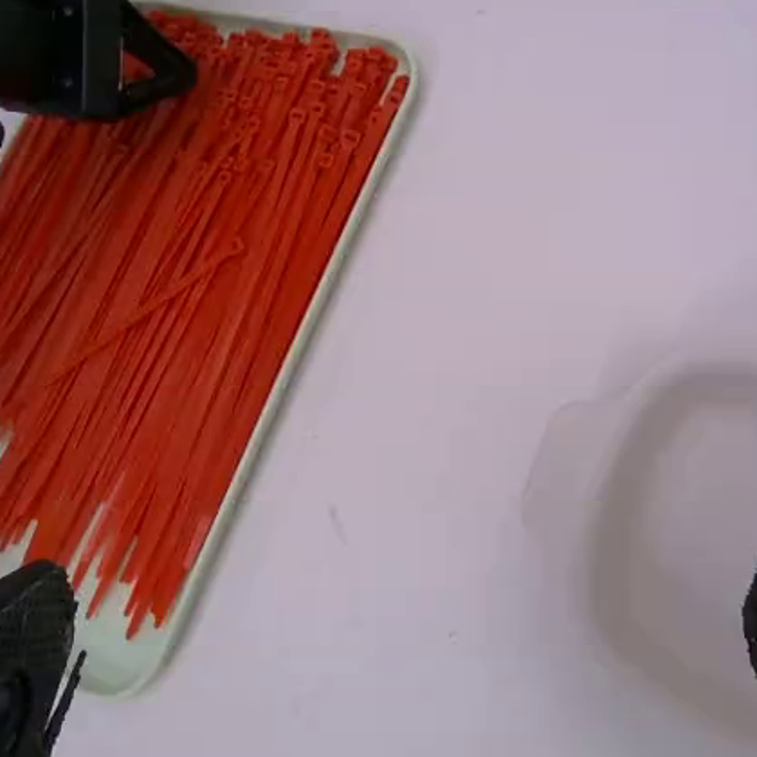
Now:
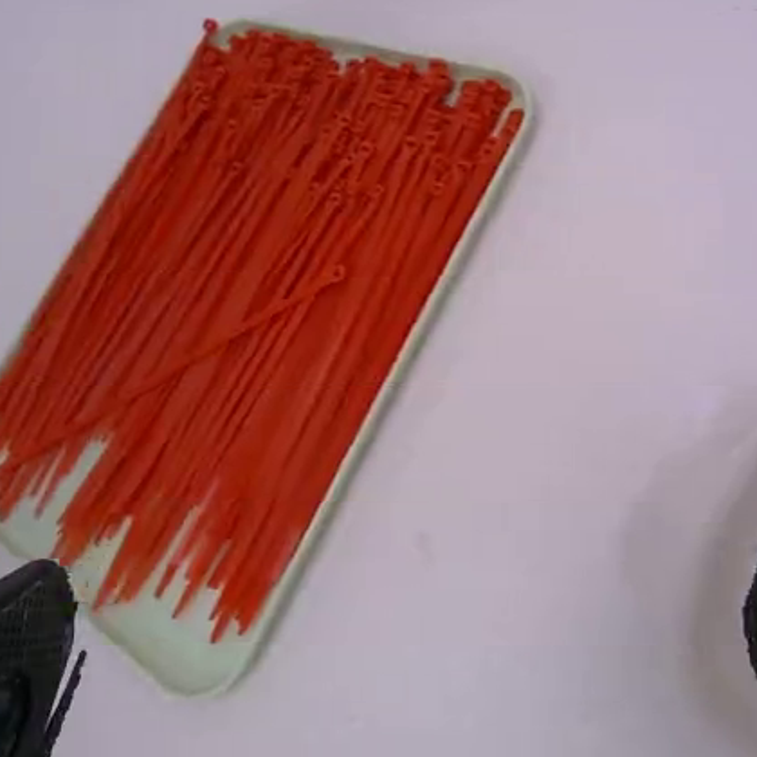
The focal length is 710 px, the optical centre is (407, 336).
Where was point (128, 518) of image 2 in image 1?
[33, 521]
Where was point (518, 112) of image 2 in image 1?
[403, 79]
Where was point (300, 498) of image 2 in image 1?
[207, 483]
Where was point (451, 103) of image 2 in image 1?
[337, 73]
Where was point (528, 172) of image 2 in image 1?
[418, 138]
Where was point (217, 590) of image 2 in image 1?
[130, 585]
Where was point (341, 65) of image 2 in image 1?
[224, 40]
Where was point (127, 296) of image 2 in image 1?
[16, 292]
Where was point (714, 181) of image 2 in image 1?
[596, 136]
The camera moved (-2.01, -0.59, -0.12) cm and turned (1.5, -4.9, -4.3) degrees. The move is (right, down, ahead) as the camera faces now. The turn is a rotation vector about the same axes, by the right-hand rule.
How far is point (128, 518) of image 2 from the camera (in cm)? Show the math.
Same point in image 1: (33, 521)
Lens distortion: small
Without the rotation = (33, 521) rotated by (-1.5, 4.9, 4.3) degrees = (92, 508)
Disparity in x = 92 - 128 = -36 px
Pixels from centre = 92 - 407 = -315 px
Depth = (focal length * move right - pixels from centre * move ahead) / disparity = (710 * (-2.01) - (-315) * (-0.12)) / (-36) = (-1427.1 - 37.8) / (-36) = -1464.9 / (-36) = 40.7 cm
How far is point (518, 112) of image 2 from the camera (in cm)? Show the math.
Same point in image 1: (403, 79)
Lens distortion: small
Without the rotation = (403, 79) rotated by (-1.5, 4.9, 4.3) degrees = (482, 101)
Disparity in x = 482 - 518 = -36 px
Pixels from centre = 482 - 407 = 75 px
Depth = (focal length * move right - pixels from centre * move ahead) / disparity = (710 * (-2.01) - 75 * (-0.12)) / (-36) = (-1427.1 - (-9)) / (-36) = -1418.1 / (-36) = 39.4 cm
